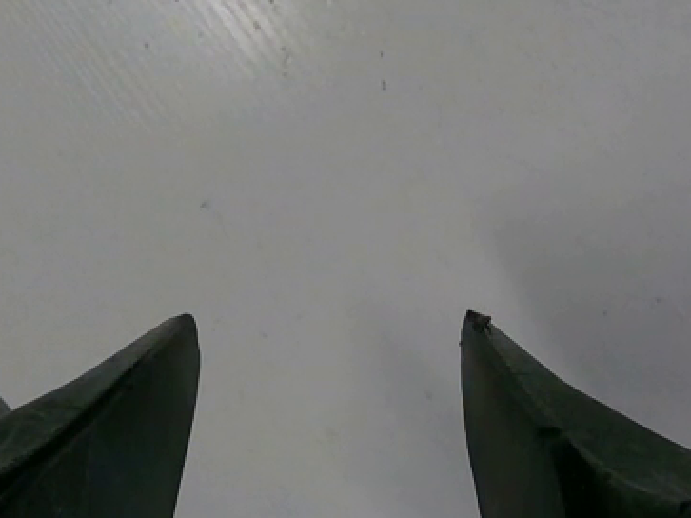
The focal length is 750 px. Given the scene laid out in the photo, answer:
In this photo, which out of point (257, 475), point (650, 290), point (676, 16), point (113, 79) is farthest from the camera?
point (257, 475)

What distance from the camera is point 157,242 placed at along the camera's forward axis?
0.937 ft

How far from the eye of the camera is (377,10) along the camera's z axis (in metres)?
0.24

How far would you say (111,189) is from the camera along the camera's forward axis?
0.929 ft

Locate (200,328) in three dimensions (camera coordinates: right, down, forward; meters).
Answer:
(-0.056, 0.027, 0.293)

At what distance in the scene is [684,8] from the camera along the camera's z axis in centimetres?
22.0

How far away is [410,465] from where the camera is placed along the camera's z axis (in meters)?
0.29

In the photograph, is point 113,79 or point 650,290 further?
point 113,79

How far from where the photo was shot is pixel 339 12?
0.24 metres

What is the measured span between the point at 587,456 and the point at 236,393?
23.1 cm

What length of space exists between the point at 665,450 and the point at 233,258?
0.699 feet

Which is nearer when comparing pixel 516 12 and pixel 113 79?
pixel 516 12

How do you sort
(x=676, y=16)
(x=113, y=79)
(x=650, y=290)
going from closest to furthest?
1. (x=676, y=16)
2. (x=650, y=290)
3. (x=113, y=79)

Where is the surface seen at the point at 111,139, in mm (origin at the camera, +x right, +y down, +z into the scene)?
(-87, -44, 277)

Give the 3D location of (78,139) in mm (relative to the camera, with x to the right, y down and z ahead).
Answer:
(-100, -45, 280)

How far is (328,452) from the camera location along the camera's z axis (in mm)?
296

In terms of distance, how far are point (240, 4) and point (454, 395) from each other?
0.16 m

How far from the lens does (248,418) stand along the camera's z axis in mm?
300

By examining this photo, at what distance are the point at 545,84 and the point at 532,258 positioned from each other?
5.8 cm

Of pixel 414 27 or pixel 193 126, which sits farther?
pixel 193 126

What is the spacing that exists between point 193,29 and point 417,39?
78 mm

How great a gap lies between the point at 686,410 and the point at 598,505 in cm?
21.7

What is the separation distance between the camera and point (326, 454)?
0.974 ft
